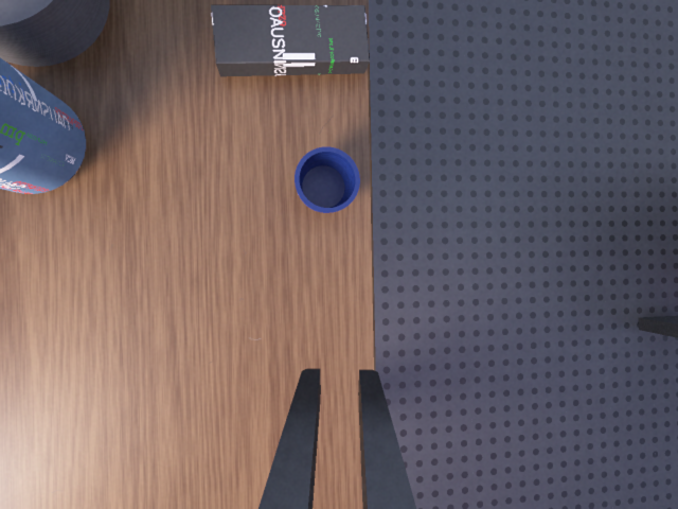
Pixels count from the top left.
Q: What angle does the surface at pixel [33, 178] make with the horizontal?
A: 90 degrees
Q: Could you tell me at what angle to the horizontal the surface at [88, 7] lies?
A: 90 degrees
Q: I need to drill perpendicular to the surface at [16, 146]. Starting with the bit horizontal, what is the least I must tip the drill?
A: 0 degrees
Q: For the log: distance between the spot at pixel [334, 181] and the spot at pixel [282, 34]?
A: 11.3 cm
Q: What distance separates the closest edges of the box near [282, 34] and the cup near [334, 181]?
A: 6.9 cm
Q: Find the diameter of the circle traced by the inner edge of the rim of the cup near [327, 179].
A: 4.0 cm
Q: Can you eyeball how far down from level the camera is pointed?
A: 82 degrees
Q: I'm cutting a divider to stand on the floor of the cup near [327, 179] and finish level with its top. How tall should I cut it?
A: 2.8 cm
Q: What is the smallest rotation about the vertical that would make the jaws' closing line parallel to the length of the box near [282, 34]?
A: 6 degrees
